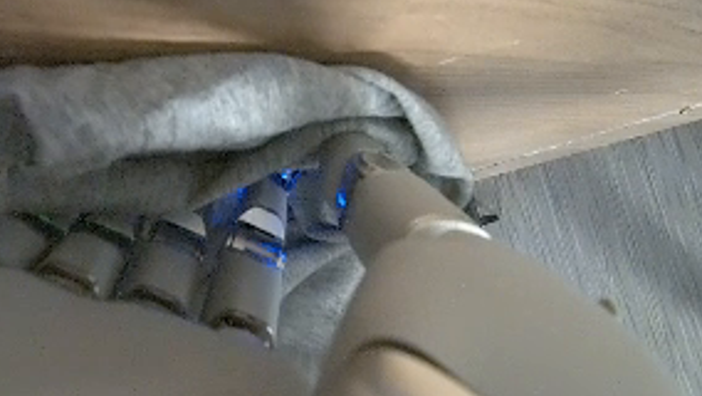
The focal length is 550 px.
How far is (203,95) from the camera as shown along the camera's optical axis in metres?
0.098

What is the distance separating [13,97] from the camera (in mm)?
80

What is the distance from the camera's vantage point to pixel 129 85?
0.089 metres

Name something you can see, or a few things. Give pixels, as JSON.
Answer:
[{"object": "fabric", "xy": [156, 137]}]

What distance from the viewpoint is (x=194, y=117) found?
98 millimetres

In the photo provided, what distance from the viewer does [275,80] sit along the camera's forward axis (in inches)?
4.30

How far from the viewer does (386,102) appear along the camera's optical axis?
0.135 m

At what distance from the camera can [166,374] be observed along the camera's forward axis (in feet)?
0.207

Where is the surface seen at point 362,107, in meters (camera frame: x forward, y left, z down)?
(0.129, -0.001, -0.019)

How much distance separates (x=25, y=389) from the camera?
0.054 m
